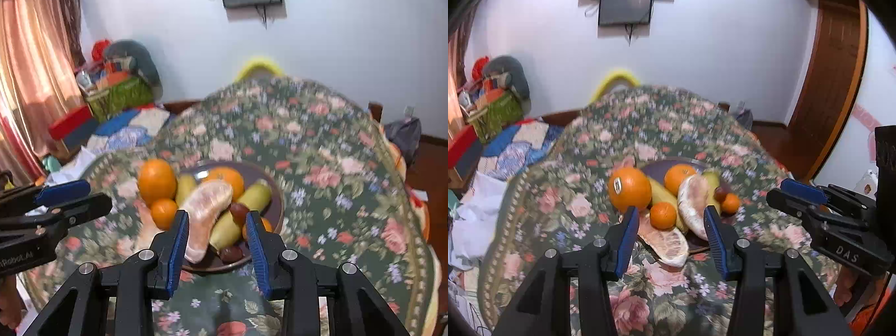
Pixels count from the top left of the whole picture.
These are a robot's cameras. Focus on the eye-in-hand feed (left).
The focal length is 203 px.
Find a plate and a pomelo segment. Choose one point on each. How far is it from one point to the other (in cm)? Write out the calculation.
Plate: pixel (275, 189), depth ~ 28.0 cm
Pomelo segment: pixel (209, 209), depth ~ 22.9 cm
Difference across the image ~ 9.5 cm
Depth difference = 28.0 - 22.9 = 5.1 cm
Distance = sqrt(difference across the image**2 + depth difference**2) = sqrt(9.5**2 + 5.1**2) = 10.8 cm
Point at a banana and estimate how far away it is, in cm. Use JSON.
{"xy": [226, 229], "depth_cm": 22.4}
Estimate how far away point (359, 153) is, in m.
0.342
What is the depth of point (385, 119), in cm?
115.6
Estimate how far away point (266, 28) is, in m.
1.123
